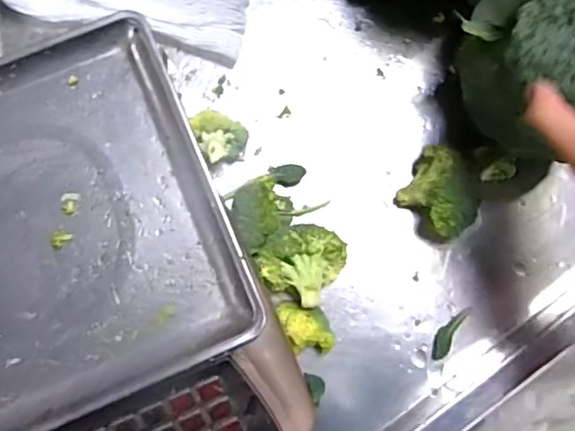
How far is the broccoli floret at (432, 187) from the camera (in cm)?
50.2
